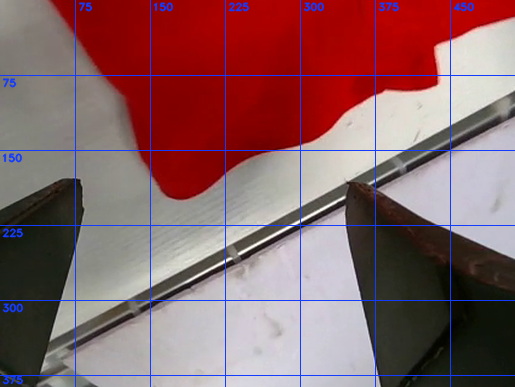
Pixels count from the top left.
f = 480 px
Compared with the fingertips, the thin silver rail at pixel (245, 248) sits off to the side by 0.5in to the right.
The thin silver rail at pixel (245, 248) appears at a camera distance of 9.1in.
